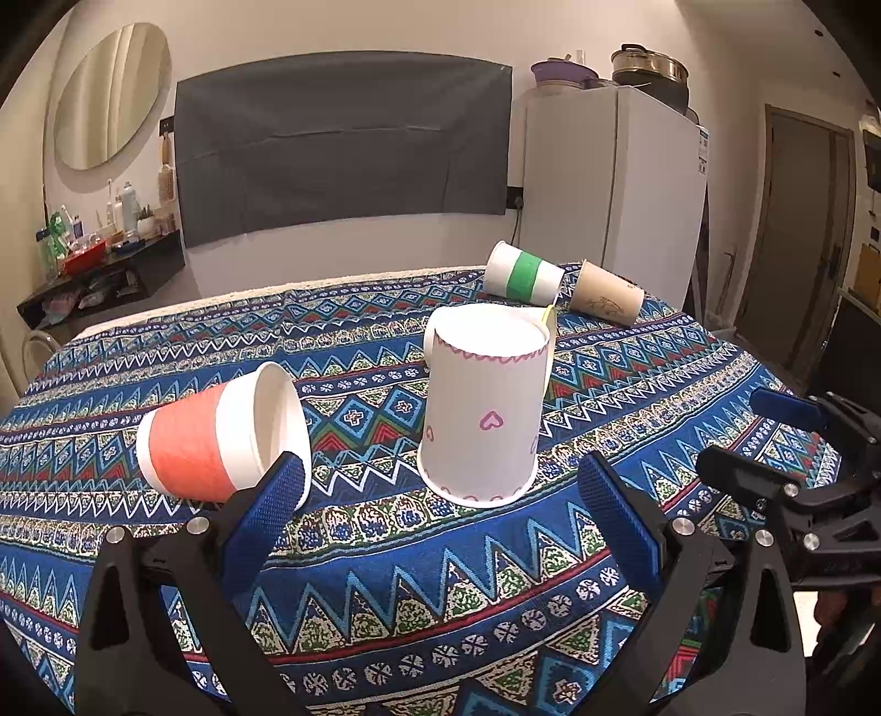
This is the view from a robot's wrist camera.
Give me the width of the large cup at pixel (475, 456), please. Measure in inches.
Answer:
2.2in
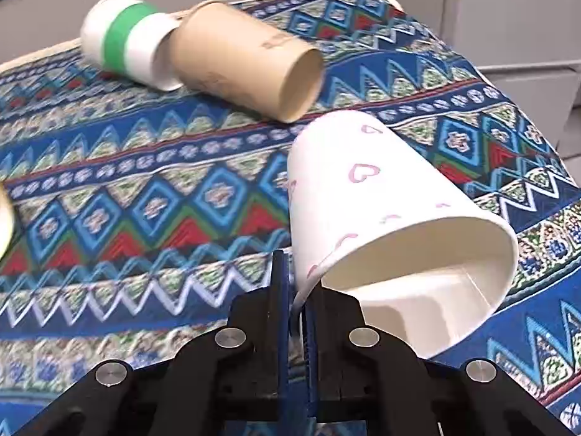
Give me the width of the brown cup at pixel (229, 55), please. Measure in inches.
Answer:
2.1in
